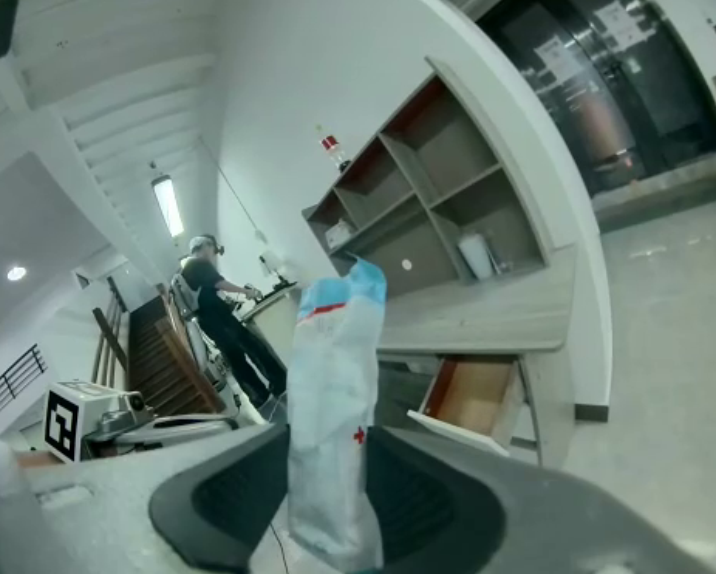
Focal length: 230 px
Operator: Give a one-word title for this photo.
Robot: Grasp
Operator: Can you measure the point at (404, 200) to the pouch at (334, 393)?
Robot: 2.5 feet
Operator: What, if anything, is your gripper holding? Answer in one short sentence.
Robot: It is holding a white and light blue packet with a small red cross on it.
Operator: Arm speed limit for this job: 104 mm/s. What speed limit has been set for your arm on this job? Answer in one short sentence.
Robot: The arm speed limit is 104 mm/s.
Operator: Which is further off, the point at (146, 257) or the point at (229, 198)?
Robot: The point at (146, 257)
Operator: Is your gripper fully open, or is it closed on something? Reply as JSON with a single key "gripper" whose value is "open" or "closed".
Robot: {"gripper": "closed"}
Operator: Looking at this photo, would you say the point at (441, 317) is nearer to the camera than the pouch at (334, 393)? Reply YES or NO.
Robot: NO
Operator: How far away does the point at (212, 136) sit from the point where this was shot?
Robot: 5.8 feet
